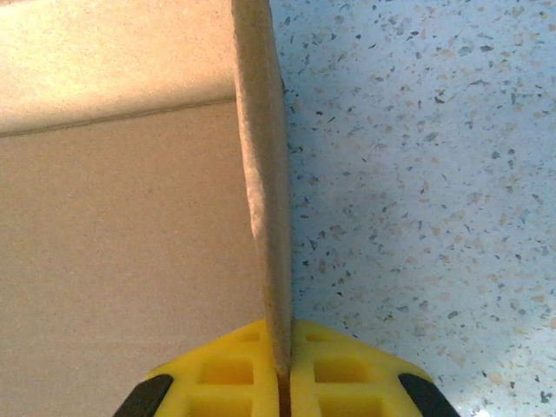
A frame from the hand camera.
Q1. Is the box at (145,200) still farther away than 2.6cm along the line the tool tip is pointing? Reply YES or NO.
A1. YES.

Q2. right of the claw: the box at (145,200)? Reply YES or NO.
A2. NO.

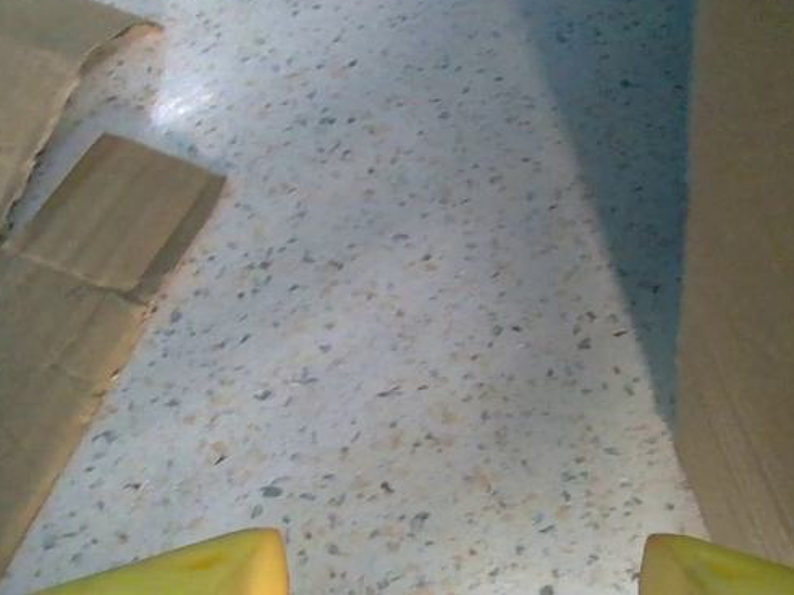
Q3. Is the cardboard sheet at (42,306) still farther away than 10cm along the line the tool tip is pointing? Reply YES or NO.
A3. NO.

Q4. right of the claw: the cardboard sheet at (42,306)? Reply YES or NO.
A4. NO.

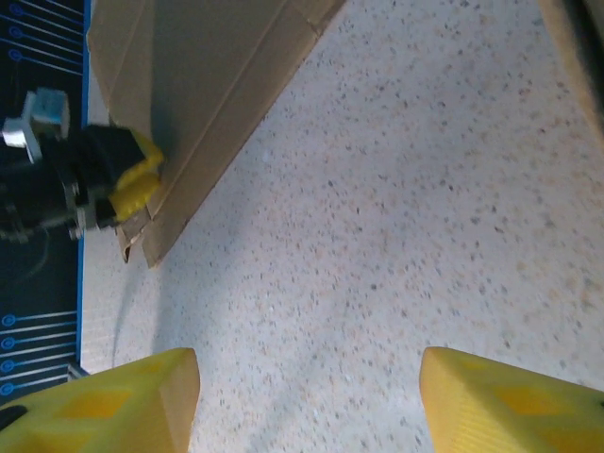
Q5. Is the cardboard at (192,73) still farther away than 69cm along the line the tool tip is pointing? Reply YES or NO.
A5. NO.

Q6. right of the claw: the cardboard at (192,73)? Reply YES or NO.
A6. NO.

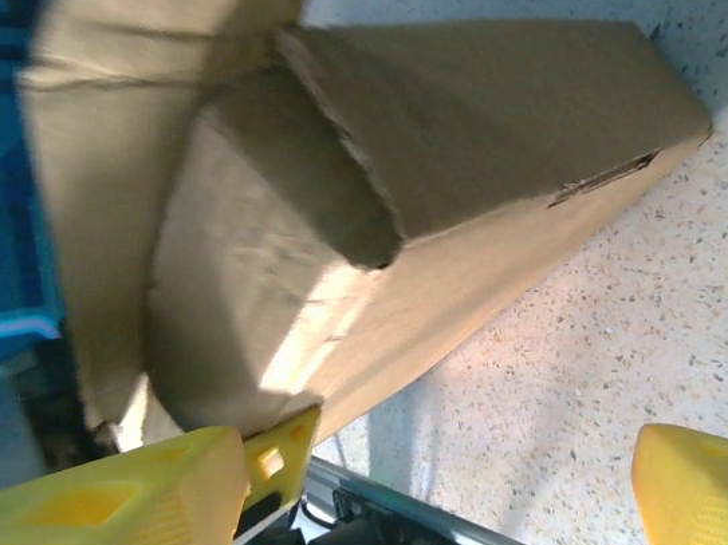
Q7. Is the cardboard at (484,143) still farther away than 6cm along the line the tool tip is pointing? Reply YES or NO.
A7. NO.

Q8. right of the claw: the cardboard at (484,143)? Reply YES or NO.
A8. YES.

